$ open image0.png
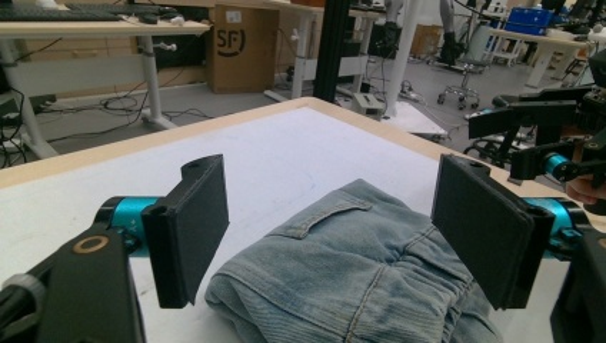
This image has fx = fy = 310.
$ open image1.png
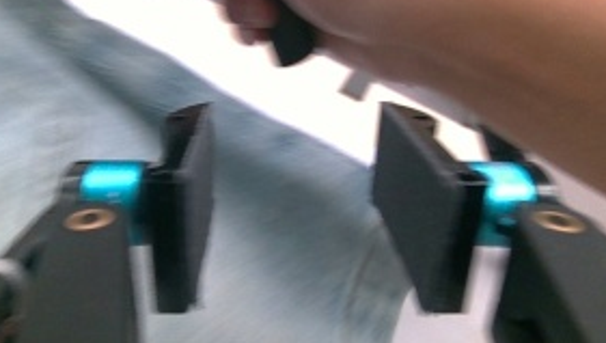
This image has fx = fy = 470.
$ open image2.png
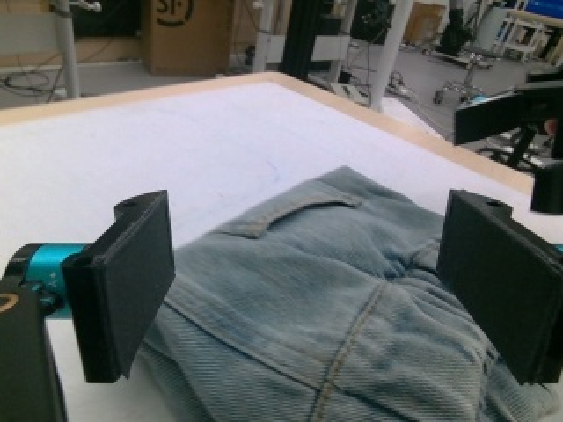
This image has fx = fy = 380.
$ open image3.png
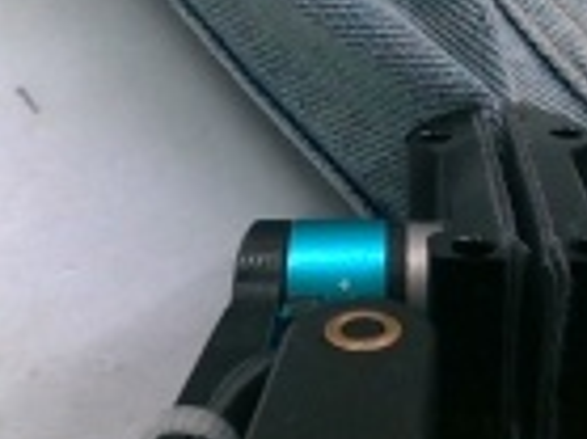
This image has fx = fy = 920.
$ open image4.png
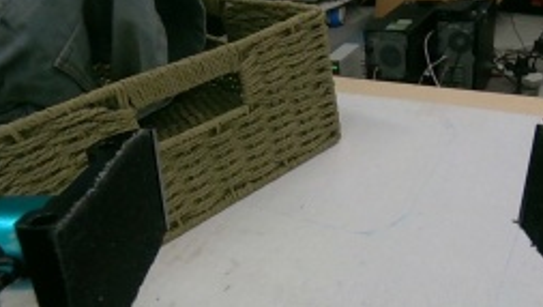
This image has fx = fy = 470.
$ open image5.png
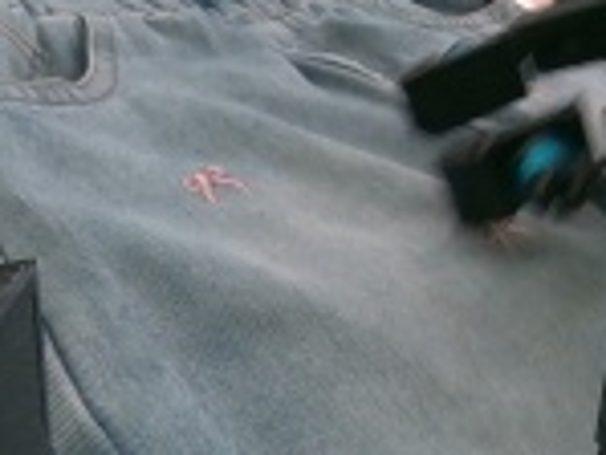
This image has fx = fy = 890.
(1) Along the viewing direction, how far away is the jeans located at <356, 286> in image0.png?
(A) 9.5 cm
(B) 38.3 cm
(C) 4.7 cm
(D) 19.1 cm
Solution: D
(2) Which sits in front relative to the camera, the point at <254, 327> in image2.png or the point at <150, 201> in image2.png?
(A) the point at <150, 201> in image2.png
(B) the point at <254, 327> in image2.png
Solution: A
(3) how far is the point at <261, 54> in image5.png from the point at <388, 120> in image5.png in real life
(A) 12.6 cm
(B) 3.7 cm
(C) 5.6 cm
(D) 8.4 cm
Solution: C
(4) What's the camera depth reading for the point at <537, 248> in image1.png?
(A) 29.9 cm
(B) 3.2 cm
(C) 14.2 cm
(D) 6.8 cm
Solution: D
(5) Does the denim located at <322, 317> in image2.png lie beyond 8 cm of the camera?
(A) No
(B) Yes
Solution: B
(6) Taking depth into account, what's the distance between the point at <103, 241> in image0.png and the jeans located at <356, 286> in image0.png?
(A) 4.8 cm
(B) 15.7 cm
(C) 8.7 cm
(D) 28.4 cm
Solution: B
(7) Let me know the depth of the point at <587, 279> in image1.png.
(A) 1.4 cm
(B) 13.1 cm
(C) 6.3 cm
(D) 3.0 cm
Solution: C
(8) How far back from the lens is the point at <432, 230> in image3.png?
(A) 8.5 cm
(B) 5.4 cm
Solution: A
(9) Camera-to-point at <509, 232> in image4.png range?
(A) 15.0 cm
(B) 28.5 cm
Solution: B
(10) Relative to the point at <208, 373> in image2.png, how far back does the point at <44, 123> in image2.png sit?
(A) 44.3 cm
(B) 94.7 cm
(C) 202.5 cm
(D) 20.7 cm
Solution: D
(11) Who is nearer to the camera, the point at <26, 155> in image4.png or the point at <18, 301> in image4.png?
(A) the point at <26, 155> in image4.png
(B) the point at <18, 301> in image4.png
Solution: A
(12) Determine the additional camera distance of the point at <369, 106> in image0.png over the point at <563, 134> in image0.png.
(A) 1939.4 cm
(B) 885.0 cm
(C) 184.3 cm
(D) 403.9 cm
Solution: C
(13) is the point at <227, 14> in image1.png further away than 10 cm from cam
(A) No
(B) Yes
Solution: B
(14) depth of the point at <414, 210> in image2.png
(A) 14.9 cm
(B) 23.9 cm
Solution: B
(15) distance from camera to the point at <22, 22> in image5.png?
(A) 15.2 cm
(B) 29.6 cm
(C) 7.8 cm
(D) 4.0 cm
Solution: B
